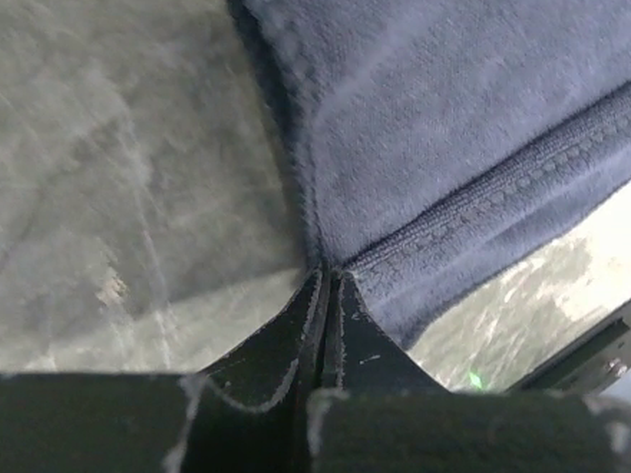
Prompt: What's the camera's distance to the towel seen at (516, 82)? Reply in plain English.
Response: Around 14.8 centimetres.

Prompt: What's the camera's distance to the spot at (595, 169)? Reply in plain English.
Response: Around 18.9 centimetres.

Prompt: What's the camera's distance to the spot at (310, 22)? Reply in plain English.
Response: Around 10.7 centimetres.

